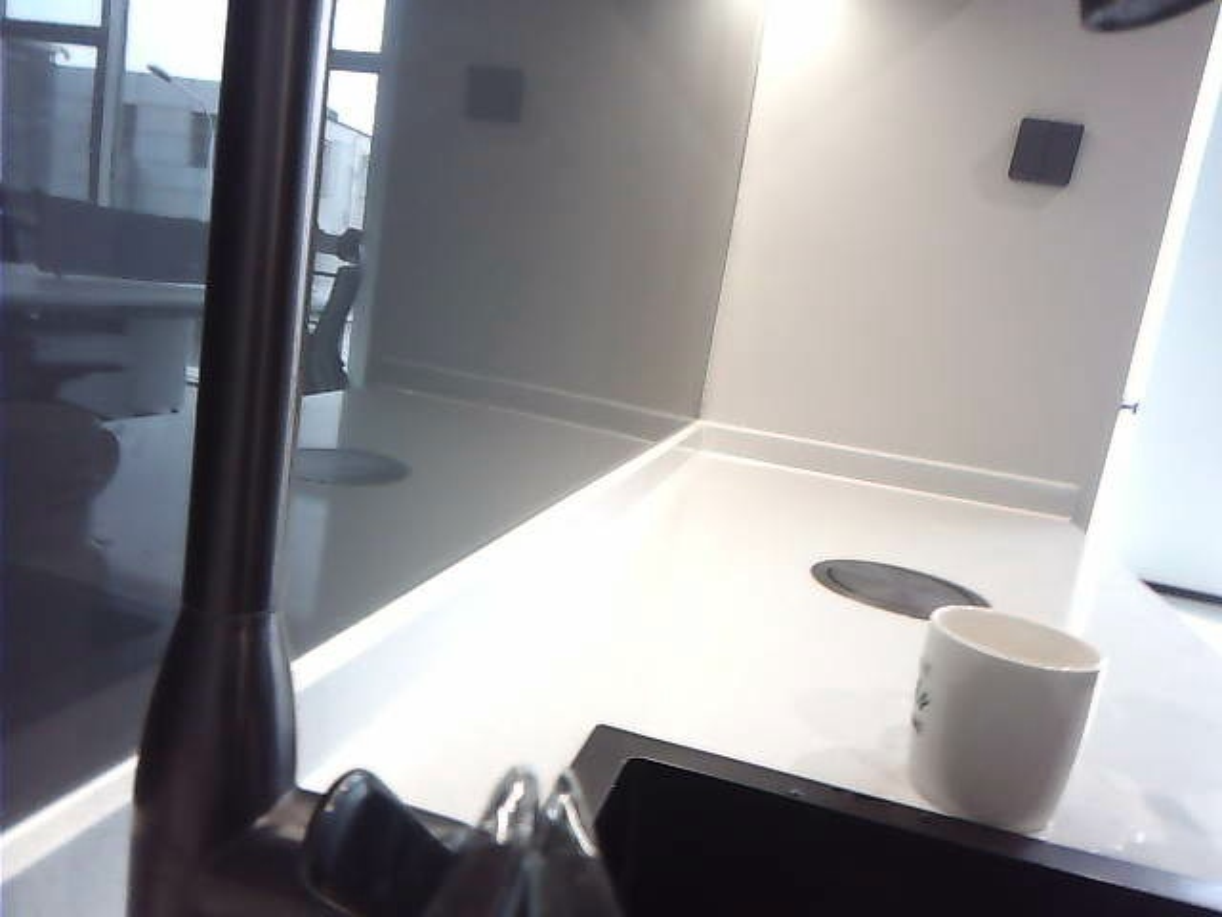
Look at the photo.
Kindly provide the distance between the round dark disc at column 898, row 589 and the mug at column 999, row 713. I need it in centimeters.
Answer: 40.8 cm
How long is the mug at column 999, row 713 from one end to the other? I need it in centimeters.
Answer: 12.0 cm
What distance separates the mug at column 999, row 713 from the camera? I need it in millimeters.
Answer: 437 mm
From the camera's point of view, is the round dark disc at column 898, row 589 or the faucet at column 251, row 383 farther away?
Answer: the round dark disc
